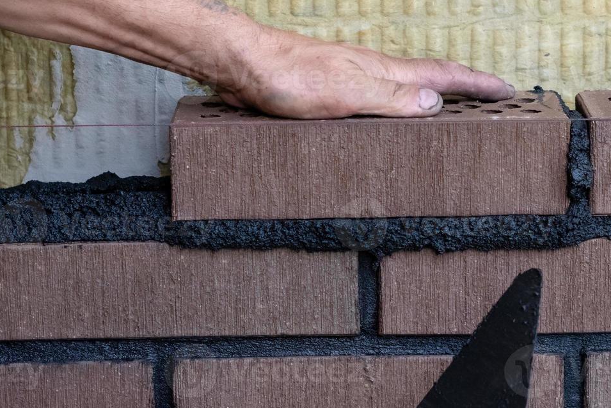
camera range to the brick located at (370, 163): 83.4 centimetres
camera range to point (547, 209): 84.3 centimetres
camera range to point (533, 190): 84.0 centimetres
